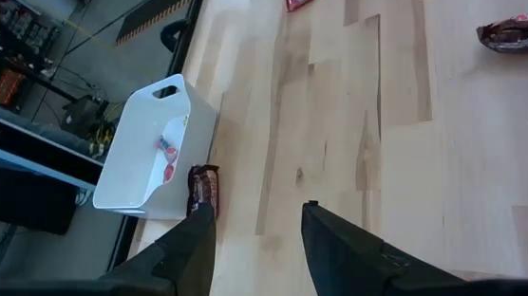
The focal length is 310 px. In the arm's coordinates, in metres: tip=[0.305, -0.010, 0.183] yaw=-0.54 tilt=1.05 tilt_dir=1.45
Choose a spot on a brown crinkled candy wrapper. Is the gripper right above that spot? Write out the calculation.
Brown crinkled candy wrapper: at (506, 36)
Where the gripper would land: (387, 293)
Error right in the image ≈ 0.141 m
Error up in the image ≈ 0.173 m
Image right, in the arm's axes = (cos(yaw), sin(yaw)) = (cos(-0.54), sin(-0.54)) = (0.858, -0.514)
Image up, in the arm's axes = (-sin(yaw), cos(yaw)) = (0.514, 0.858)
Move = error right · image right + error up · image up = 0.141 · (0.858, -0.514) + 0.173 · (0.514, 0.858) = (0.210, 0.076) m
Target = tip + move = (0.305, -0.010) + (0.210, 0.076) = (0.515, 0.066) m
Length of the move = √(0.210² + 0.076²) = 0.223 m
Lined up (within 0.02 m)? 0.223 ≥ 0.02, so no
